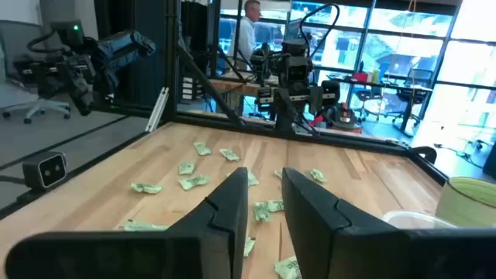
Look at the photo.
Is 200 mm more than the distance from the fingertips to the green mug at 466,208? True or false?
false

